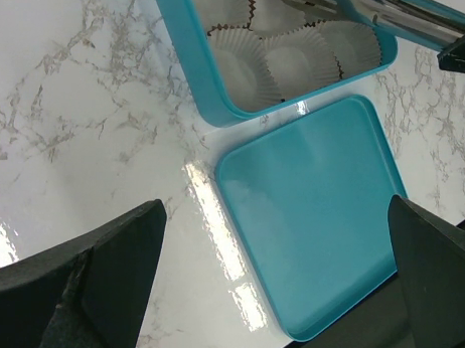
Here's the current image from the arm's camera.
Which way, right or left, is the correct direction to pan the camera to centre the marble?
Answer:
left
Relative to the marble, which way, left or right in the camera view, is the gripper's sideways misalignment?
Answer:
right
